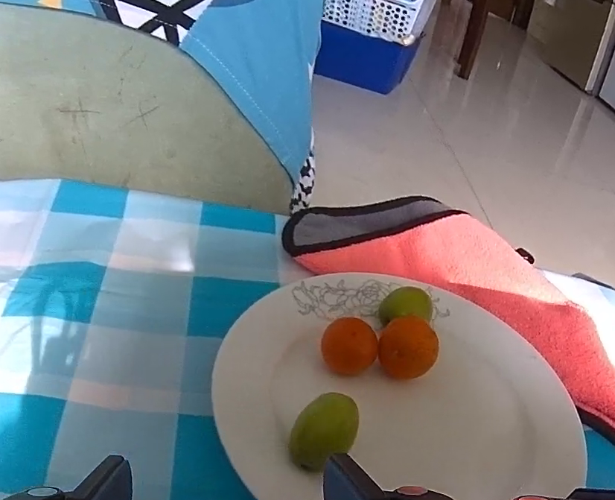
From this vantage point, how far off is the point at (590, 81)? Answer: 2.73 m
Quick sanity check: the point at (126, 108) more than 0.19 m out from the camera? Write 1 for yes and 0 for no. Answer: 1
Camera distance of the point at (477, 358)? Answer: 0.32 m
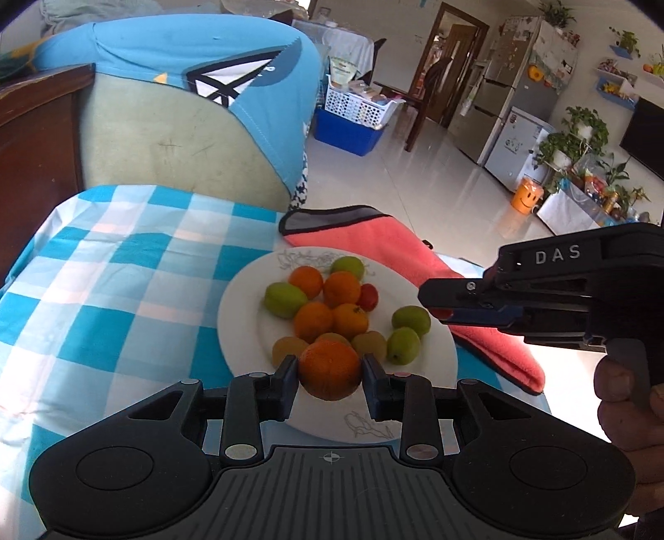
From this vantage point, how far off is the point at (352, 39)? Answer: 1.77 m
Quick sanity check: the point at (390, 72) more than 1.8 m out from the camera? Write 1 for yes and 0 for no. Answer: 1
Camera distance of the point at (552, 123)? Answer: 2.07 m
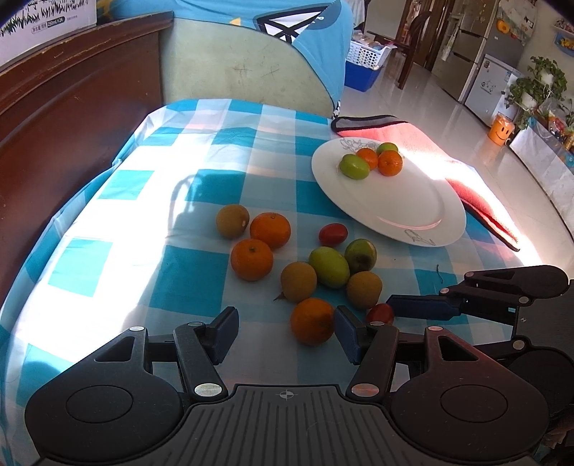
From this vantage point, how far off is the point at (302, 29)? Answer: 0.31 m
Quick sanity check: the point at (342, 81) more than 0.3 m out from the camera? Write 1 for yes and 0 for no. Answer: 1
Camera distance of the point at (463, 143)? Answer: 1.42 m
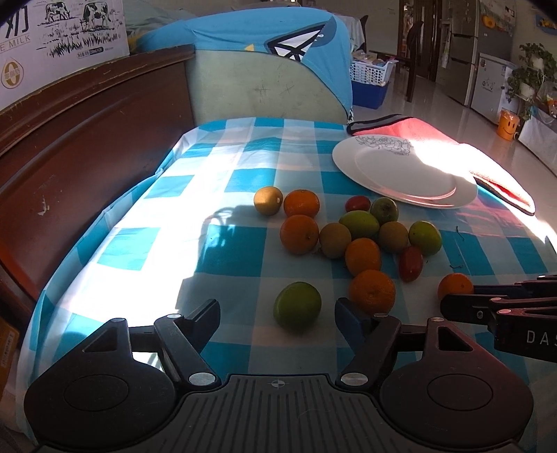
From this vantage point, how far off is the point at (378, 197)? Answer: 0.27 m
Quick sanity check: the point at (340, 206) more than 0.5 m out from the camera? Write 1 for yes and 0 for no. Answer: 0
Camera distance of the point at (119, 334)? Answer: 0.08 m
